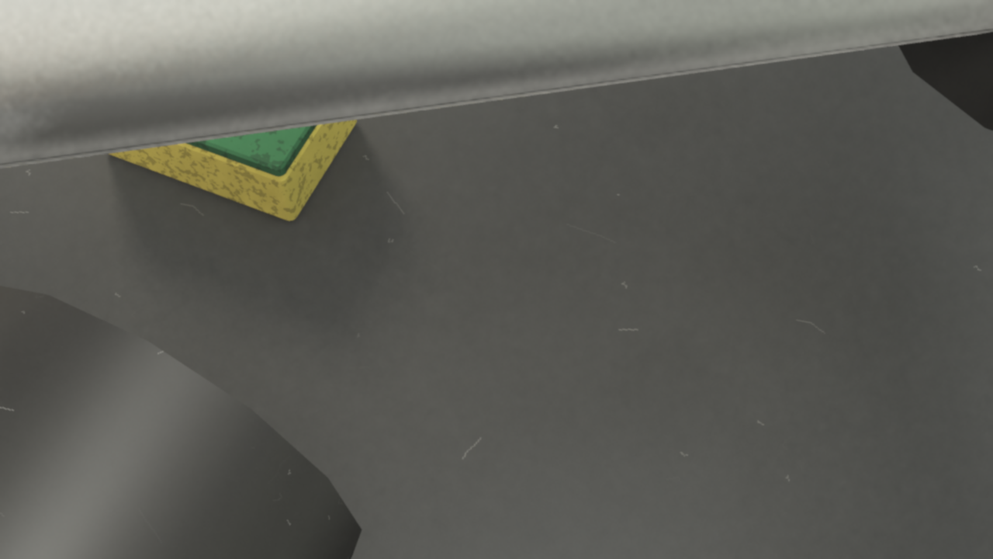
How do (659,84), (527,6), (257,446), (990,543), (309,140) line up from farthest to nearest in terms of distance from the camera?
(659,84)
(309,140)
(990,543)
(257,446)
(527,6)

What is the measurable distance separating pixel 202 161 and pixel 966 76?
29.9 cm

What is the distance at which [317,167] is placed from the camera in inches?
19.20

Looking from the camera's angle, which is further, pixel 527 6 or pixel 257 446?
pixel 257 446

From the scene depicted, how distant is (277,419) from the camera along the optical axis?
0.442 meters

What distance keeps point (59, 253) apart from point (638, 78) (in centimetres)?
32.3

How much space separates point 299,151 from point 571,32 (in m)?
0.285

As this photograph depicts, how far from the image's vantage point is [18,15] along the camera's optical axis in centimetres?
16.3

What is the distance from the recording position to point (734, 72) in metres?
0.527

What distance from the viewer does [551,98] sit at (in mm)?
519

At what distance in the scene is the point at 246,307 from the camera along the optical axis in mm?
466

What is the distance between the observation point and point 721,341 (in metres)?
0.458

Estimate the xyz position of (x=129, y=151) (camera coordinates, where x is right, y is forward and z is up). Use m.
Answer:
(-0.145, 0.492, 0.050)

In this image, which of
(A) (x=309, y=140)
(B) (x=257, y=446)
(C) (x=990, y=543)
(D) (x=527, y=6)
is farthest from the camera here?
(A) (x=309, y=140)

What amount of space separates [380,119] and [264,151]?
6.8 centimetres

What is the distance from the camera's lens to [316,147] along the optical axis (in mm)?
480

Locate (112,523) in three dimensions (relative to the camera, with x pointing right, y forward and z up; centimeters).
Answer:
(-6.0, 19.6, -3.8)

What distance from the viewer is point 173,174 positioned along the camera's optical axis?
49.3 cm

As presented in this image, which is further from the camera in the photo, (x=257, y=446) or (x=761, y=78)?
(x=761, y=78)

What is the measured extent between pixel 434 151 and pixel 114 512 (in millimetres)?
322

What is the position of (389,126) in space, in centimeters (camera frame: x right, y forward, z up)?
(-4.4, 51.2, 6.3)

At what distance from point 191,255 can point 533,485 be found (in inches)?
6.31
